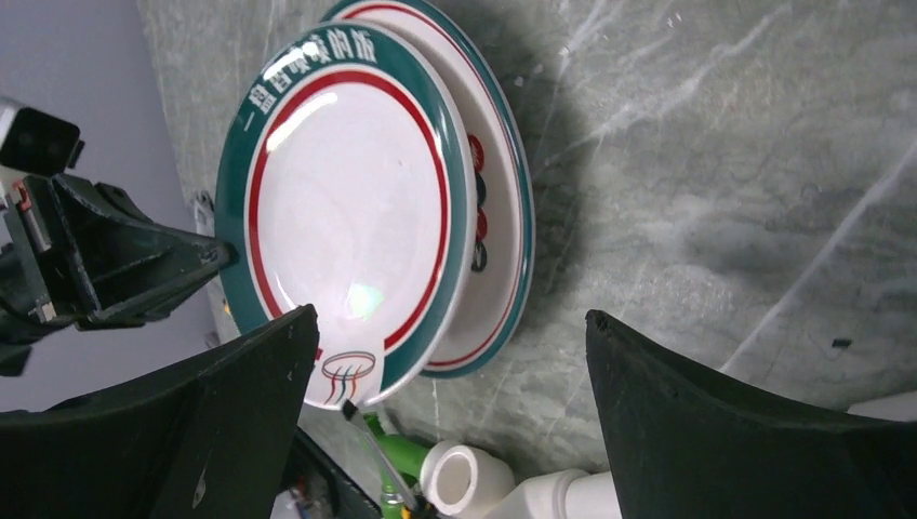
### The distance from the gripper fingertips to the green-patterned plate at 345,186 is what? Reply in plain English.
Measured from the fingertips, the green-patterned plate at 345,186 is 5.4 in away.

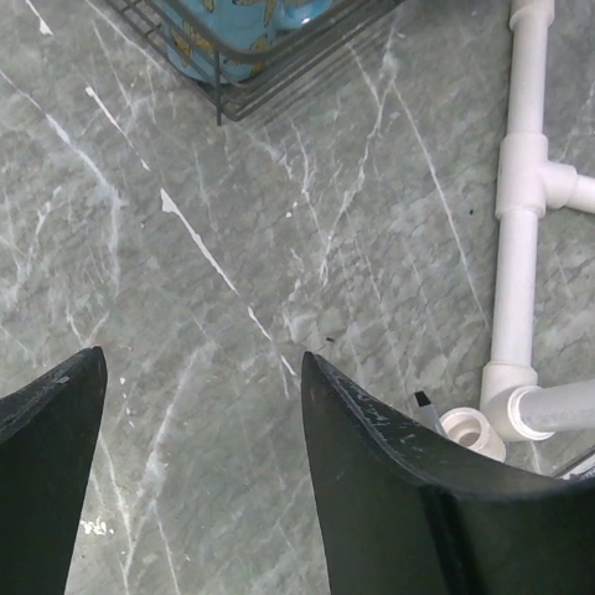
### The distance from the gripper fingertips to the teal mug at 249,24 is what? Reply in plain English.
Measured from the fingertips, the teal mug at 249,24 is 11.5 in away.

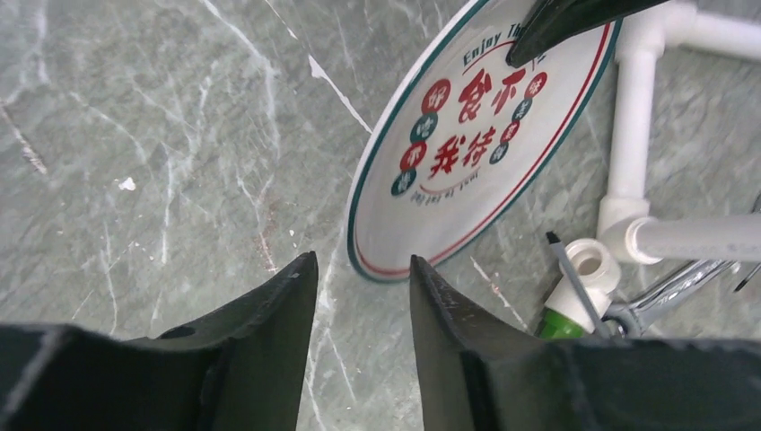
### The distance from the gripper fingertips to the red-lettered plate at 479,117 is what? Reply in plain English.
Measured from the fingertips, the red-lettered plate at 479,117 is 4.3 in away.

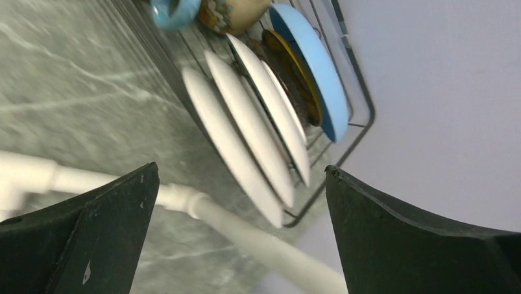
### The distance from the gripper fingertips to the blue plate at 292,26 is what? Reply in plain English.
Measured from the fingertips, the blue plate at 292,26 is 7.8 in away.

